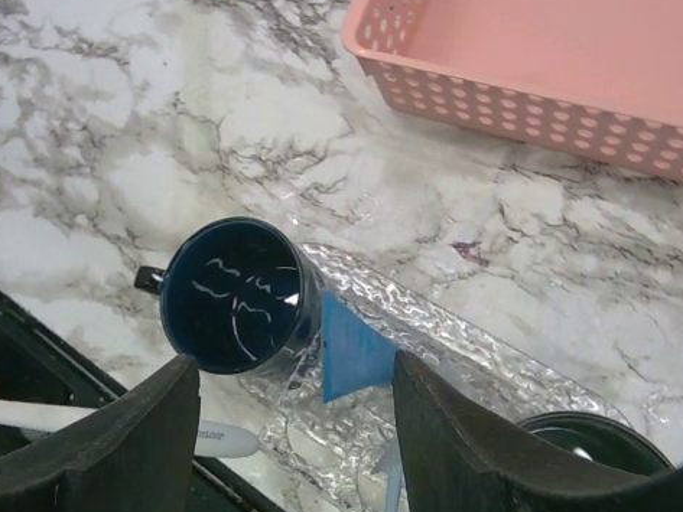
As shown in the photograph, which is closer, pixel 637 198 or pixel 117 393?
pixel 637 198

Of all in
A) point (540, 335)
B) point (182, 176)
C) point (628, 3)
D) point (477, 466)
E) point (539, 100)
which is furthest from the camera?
point (182, 176)

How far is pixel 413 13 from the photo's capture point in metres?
0.405

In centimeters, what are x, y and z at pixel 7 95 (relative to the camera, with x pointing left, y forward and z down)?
(31.3, 52.4, -15.0)

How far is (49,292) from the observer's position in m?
0.457

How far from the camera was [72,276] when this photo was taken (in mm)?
454

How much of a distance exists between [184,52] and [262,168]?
135 mm

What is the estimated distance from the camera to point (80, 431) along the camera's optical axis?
0.091 m

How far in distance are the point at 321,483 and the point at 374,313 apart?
11.7 centimetres

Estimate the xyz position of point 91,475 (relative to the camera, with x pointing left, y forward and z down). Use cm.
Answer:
(3.5, 7.7, 3.1)

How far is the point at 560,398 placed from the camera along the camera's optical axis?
1.103 ft

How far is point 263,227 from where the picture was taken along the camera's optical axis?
31.7 cm

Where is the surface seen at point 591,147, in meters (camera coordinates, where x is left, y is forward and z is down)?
(-0.149, 0.348, -0.064)

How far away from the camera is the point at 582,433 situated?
25.5 cm

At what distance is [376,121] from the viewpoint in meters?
0.415

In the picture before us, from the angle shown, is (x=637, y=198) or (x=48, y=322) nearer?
(x=637, y=198)

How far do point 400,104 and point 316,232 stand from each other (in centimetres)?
10.5

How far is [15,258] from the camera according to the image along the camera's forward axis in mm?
475

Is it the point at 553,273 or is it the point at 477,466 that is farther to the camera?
the point at 553,273

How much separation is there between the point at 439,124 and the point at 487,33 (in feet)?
0.234

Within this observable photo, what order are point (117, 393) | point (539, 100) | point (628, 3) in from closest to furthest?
point (539, 100)
point (628, 3)
point (117, 393)

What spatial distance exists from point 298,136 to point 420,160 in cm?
9.5

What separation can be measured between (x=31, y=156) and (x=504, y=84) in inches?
16.14
